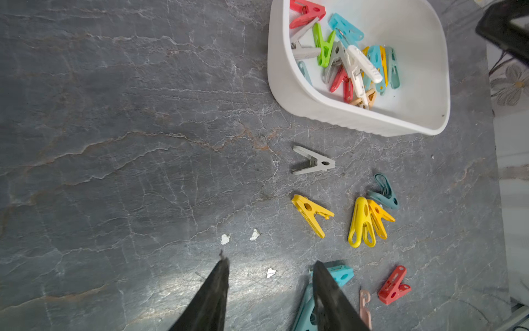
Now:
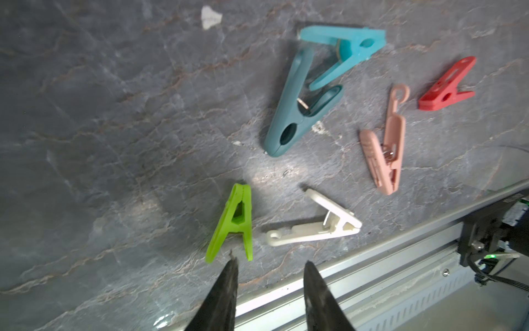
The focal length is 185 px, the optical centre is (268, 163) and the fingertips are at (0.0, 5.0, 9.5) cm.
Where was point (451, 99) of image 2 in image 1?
[396, 295]
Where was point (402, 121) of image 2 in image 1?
[368, 313]
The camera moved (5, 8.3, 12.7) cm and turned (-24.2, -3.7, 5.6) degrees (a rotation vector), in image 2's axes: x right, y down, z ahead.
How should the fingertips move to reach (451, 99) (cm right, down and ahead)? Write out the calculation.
Match in image 1: (396, 295)
Lens distortion: small, but non-square pixels can throw off triangulation
Depth ≈ 14.9 cm
Right of the camera ≈ 14.8 cm
Down from the camera ≈ -4.9 cm
Offset = (right, down, depth) - fingertips = (14.8, -4.9, 14.9) - (0.0, 5.0, 9.5) = (14.8, -9.9, 5.4) cm
Would the fingertips close on that exact spot? no
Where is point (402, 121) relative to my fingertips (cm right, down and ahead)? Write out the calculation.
Match in image 1: (368, 313)
Lens distortion: small, but non-square pixels can throw off triangulation
Depth ≈ 13.6 cm
Right of the camera ≈ 9.8 cm
Down from the camera ≈ -2.9 cm
Offset = (right, down, depth) - fingertips = (9.8, -2.9, 13.6) - (0.0, 5.0, 9.5) = (9.8, -7.9, 4.1) cm
Would the fingertips close on that exact spot? no
